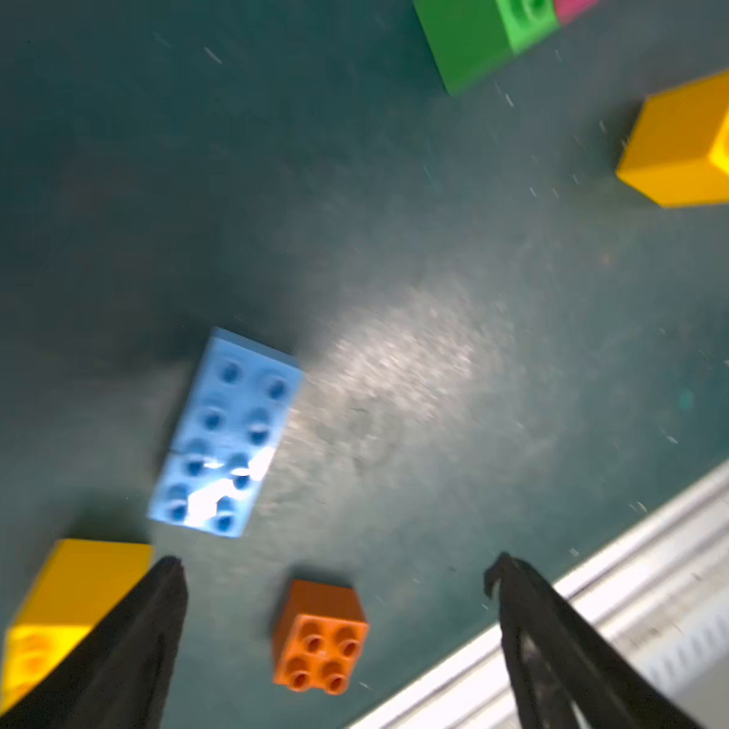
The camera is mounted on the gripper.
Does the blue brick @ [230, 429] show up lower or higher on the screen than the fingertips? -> Higher.
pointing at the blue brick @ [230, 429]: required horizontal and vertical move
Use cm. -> Left by 3.7 centimeters; up by 0.6 centimeters.
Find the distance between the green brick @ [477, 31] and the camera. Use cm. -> 12.3 centimeters.
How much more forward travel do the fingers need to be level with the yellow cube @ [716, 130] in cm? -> 9.4 centimeters.
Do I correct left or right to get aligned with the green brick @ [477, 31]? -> Right.
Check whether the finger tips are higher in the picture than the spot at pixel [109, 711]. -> Yes.
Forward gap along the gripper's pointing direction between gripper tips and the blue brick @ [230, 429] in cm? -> 4.9 centimeters.
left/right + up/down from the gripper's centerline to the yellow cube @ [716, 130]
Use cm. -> Right by 12.8 centimeters; up by 9.0 centimeters.
